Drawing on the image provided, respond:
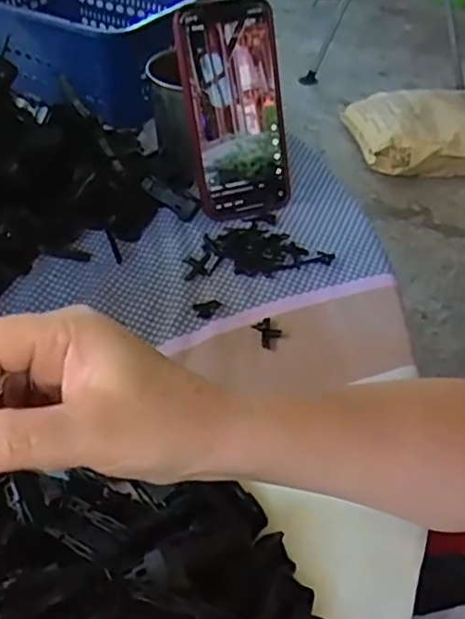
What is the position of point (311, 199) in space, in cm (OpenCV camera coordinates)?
(6.9, -9.7, 56.0)

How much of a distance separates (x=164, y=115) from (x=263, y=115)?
9.1cm

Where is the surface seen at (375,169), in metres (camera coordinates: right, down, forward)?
(0.462, -0.452, 2.058)

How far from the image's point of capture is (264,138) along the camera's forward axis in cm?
52.1

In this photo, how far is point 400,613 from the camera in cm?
30.5

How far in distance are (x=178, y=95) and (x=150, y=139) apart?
0.117m

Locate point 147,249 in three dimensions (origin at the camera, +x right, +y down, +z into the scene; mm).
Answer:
(-67, -47, 501)

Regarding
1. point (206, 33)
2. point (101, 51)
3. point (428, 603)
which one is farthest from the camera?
point (101, 51)

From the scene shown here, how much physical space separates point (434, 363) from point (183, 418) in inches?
53.31

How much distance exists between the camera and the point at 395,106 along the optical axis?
7.092ft

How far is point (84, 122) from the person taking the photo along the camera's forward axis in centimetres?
51.0

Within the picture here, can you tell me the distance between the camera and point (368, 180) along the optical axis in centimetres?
210.1

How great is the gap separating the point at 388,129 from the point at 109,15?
4.736ft

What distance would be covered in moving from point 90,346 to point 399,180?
6.420 ft

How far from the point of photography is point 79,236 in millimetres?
498

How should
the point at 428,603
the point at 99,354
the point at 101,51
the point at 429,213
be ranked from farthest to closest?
the point at 429,213 → the point at 101,51 → the point at 428,603 → the point at 99,354

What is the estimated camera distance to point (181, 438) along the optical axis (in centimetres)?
23.8

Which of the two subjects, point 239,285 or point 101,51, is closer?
point 239,285

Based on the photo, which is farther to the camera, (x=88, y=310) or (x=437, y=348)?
(x=437, y=348)

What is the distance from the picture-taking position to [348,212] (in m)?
0.539

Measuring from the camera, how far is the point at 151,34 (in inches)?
22.49

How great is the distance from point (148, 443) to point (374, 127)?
2.001 metres

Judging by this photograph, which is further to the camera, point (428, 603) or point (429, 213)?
point (429, 213)
